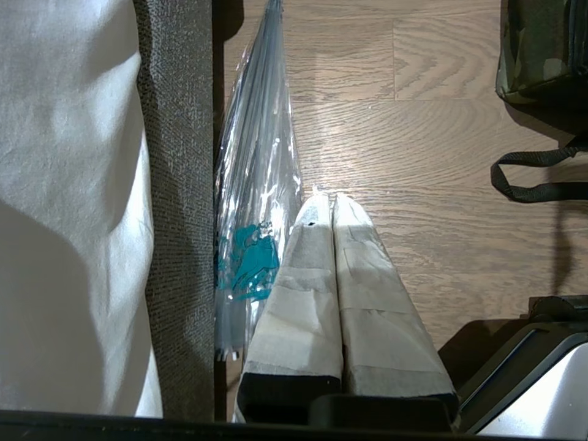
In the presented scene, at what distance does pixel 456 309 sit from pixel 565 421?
24.5 cm

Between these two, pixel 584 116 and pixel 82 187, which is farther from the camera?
pixel 584 116

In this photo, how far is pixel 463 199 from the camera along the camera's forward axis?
1.911ft

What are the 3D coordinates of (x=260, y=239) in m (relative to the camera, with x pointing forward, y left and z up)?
(0.493, 0.043, -0.024)

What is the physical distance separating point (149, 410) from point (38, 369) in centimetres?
11.2

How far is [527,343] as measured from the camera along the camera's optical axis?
15.40 inches

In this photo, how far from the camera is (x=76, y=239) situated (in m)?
0.204

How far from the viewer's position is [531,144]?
0.581m

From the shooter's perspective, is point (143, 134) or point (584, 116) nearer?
point (143, 134)

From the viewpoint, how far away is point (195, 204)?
15.70 inches

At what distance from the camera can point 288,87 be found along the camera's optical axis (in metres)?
0.578

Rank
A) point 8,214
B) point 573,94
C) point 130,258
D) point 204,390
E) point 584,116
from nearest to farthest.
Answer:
point 8,214
point 130,258
point 204,390
point 573,94
point 584,116

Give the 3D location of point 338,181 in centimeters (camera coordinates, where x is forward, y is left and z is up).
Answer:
(59.4, -6.5, 5.7)

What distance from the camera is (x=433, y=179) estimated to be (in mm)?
587

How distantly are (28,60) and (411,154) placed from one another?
0.508 m

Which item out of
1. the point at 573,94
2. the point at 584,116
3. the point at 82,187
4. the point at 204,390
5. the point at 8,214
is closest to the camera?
the point at 8,214

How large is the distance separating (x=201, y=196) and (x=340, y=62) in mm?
328

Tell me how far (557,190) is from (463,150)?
14.4cm

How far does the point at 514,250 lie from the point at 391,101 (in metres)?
0.283

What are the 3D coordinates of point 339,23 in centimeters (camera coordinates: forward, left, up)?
(60.7, -6.8, 29.9)

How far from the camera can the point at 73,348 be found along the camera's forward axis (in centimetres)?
19.0

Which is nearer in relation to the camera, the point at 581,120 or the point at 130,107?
the point at 130,107

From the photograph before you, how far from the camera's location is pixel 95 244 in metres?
0.220
